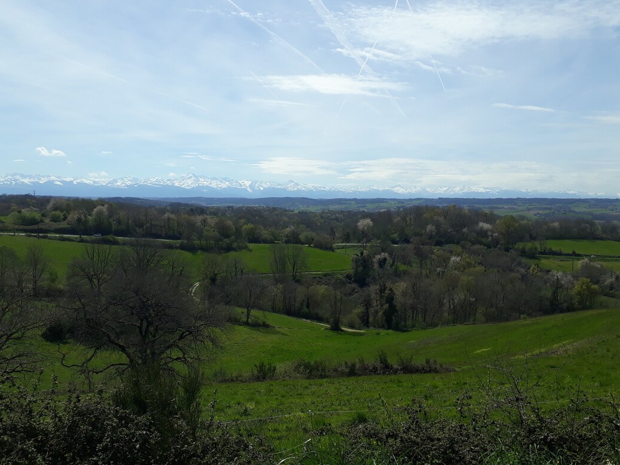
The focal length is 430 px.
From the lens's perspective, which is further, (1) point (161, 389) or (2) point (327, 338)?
(2) point (327, 338)

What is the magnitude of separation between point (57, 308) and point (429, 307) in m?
55.1

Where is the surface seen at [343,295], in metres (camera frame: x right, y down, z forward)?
(5.81, 10.82, 72.84)

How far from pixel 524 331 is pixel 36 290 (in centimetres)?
3706

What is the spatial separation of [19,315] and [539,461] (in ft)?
61.6

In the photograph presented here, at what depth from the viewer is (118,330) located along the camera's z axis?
66.3 feet

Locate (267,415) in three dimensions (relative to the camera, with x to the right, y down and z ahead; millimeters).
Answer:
(-1265, 5401, 12435)

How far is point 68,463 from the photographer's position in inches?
195

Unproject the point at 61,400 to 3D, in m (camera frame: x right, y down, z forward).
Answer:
(-4.26, 2.88, 7.19)

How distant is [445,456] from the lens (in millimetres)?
5996

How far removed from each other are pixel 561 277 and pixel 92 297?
234 ft

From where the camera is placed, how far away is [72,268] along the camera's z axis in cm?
4407

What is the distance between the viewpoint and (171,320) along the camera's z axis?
20022 mm

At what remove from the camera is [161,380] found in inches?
269

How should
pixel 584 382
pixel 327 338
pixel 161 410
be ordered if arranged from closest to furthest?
pixel 161 410, pixel 584 382, pixel 327 338

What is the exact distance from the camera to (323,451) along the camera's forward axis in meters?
4.85

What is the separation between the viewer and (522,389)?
12.8m

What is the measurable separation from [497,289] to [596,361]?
48.4 meters

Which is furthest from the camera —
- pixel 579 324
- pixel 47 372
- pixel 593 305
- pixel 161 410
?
pixel 593 305

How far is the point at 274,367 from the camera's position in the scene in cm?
2479

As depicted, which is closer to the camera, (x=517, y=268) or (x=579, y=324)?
(x=579, y=324)

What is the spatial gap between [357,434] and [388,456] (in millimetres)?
831

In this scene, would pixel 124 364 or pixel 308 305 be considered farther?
pixel 308 305
